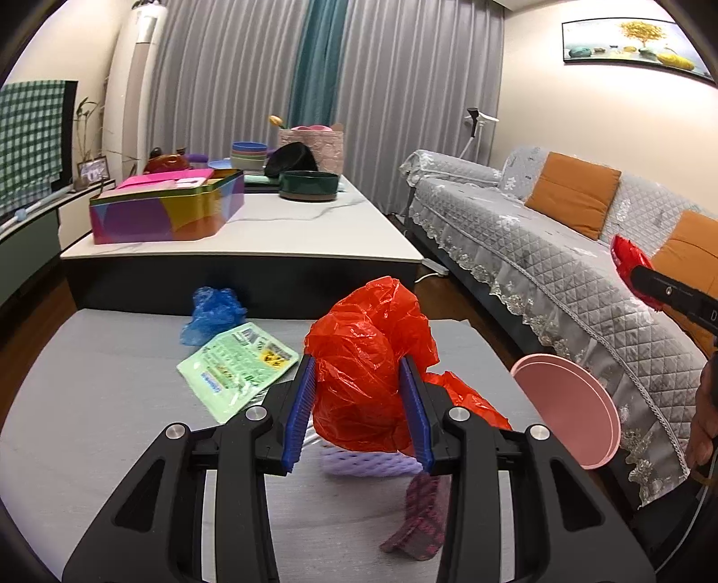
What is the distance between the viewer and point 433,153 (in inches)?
63.33

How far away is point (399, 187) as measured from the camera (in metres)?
2.18

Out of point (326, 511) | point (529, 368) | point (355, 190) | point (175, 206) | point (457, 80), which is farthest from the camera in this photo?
point (457, 80)

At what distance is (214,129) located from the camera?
5.354 ft

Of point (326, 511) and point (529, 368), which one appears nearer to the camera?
point (326, 511)

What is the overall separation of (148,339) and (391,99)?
224.9 cm

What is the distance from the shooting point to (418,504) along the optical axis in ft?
0.55

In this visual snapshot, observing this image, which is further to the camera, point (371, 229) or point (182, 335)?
point (371, 229)

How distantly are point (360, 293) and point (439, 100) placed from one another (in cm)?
242.5

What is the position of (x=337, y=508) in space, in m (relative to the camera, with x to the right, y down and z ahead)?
(-0.018, 0.173, 0.172)

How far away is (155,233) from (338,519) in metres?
0.41

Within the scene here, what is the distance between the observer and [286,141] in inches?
29.73

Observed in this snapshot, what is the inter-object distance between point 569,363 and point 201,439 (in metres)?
0.57

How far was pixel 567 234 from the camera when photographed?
85.7 centimetres

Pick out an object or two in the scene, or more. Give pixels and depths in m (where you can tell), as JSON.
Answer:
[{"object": "flat pale-green printed packet", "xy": [238, 366], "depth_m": 0.275}, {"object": "round pink plastic bin", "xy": [570, 413], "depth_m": 0.397}, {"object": "grey padded mat", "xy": [112, 404]}, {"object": "grey quilted sofa", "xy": [561, 269], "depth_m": 0.628}, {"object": "multicoloured tin box", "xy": [166, 215], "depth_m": 0.304}, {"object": "crumpled red plastic bag", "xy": [368, 372], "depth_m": 0.107}]

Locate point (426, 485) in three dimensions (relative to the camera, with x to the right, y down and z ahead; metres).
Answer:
(0.053, 0.153, 0.175)

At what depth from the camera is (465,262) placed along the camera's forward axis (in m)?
1.12

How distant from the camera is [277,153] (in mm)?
697
